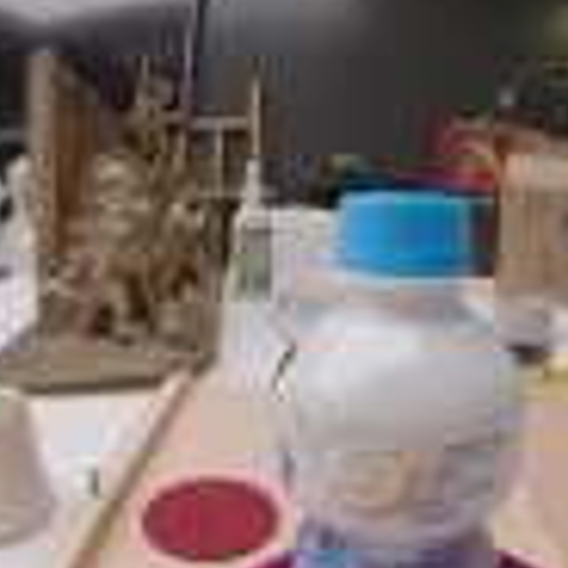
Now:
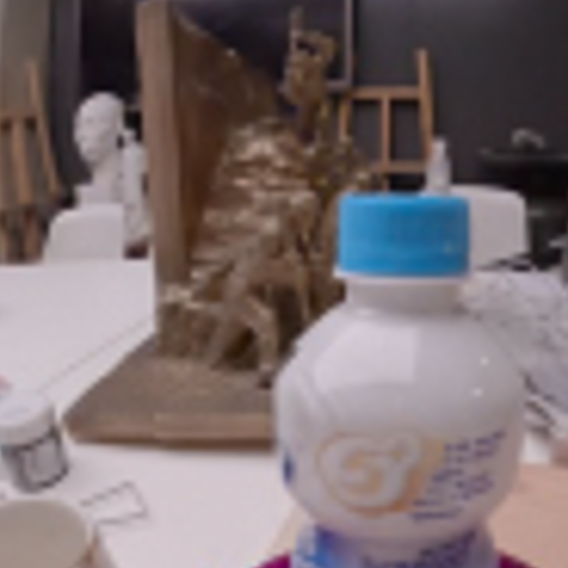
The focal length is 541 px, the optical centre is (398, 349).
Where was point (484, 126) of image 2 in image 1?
[311, 152]
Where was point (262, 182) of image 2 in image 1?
[114, 197]
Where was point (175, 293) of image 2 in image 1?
[51, 284]
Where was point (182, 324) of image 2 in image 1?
[56, 307]
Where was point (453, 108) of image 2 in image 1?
[282, 136]
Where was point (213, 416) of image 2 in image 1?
[84, 364]
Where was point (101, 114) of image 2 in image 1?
out of view
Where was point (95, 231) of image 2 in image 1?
out of view
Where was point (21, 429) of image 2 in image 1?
out of view
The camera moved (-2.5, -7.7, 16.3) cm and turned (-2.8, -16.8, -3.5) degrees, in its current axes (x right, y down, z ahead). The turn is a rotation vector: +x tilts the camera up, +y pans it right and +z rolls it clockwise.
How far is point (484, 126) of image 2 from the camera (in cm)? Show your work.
Match in image 1: (311, 152)
Lens distortion: too large to triangulate
Depth by eye ≈ 220.6 cm
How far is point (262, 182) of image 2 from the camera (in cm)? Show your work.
Match in image 1: (114, 197)
Lens distortion: too large to triangulate
Depth by eye ≈ 53.9 cm
